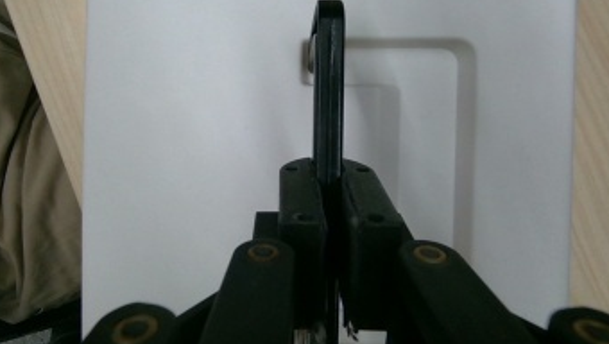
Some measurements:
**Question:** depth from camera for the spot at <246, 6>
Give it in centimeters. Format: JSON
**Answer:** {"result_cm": 20}

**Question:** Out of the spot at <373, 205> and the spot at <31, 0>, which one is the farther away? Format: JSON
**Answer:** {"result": "spot at <31, 0>"}

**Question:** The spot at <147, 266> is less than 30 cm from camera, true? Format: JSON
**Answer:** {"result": true}

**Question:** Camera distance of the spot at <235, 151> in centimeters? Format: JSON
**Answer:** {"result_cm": 20}

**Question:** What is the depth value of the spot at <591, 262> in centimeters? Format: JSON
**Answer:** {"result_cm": 24}

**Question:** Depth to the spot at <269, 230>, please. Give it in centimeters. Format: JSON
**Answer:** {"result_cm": 9}

